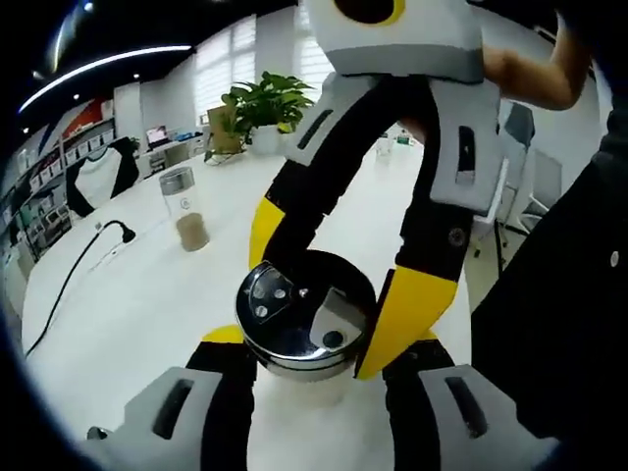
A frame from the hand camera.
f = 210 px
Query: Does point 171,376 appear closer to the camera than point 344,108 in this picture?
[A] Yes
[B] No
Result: [A] Yes
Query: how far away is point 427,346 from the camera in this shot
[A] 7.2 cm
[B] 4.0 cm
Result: [A] 7.2 cm
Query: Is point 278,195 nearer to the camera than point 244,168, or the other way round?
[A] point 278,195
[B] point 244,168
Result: [A] point 278,195
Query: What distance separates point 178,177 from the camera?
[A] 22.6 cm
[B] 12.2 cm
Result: [A] 22.6 cm
